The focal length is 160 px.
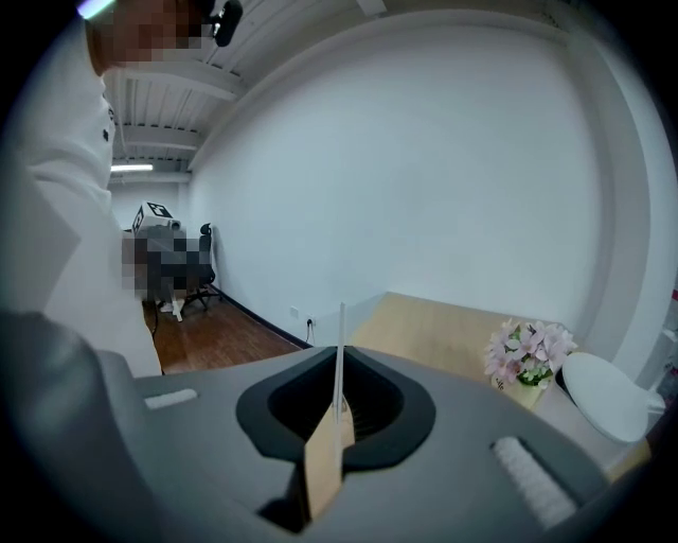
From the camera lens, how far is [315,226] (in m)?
1.01

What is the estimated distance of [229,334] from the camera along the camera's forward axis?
1.50 meters

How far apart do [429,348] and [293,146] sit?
1.37 meters

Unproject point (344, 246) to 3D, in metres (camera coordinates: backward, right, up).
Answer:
(-0.928, 0.028, 0.134)

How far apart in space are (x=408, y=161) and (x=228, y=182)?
192.4 cm

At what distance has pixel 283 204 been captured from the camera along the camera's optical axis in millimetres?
1121

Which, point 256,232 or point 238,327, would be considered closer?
point 256,232

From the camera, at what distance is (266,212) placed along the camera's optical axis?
4.093ft

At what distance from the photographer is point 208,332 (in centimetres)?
146.9

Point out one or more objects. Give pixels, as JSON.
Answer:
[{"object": "wooden holder", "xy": [323, 467]}]

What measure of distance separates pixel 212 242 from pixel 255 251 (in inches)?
52.47

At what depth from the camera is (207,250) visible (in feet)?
6.71

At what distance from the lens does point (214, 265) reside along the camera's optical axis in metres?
2.20

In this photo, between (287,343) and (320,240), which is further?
(287,343)

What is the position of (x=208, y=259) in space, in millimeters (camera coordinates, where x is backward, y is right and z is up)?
(-2073, -2046, 157)

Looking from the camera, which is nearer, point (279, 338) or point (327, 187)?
point (327, 187)

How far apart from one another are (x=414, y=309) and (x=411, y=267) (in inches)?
8.31

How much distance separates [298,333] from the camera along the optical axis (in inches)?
54.46
